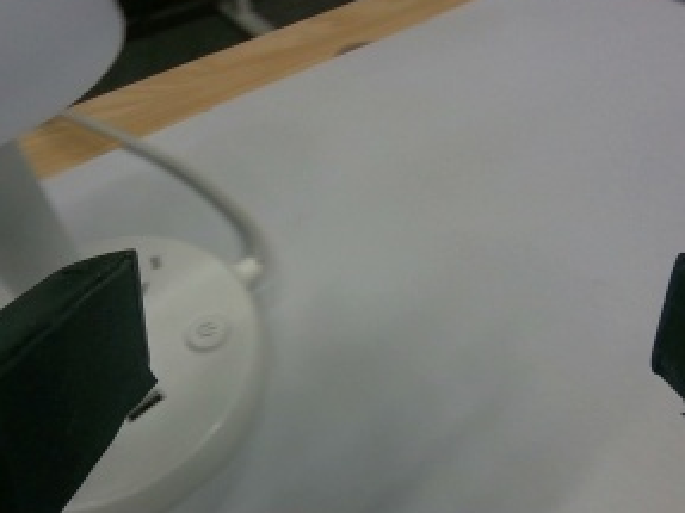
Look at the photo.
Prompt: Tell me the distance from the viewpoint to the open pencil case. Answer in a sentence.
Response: No open pencil case in view, so I can't say.

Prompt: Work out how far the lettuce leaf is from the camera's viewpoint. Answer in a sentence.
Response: This photo doesn't show any lettuce leaf.

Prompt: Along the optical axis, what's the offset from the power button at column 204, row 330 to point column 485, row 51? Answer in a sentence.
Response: The difference in camera distance, point column 485, row 51 minus the power button at column 204, row 330, is 18.7 centimetres.

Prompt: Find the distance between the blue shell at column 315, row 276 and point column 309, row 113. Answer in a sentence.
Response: I can't see the blue shell here.

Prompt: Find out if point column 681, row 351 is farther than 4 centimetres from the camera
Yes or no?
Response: Yes

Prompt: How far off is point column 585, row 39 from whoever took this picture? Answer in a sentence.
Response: The camera is separated from point column 585, row 39 by 39.5 centimetres.

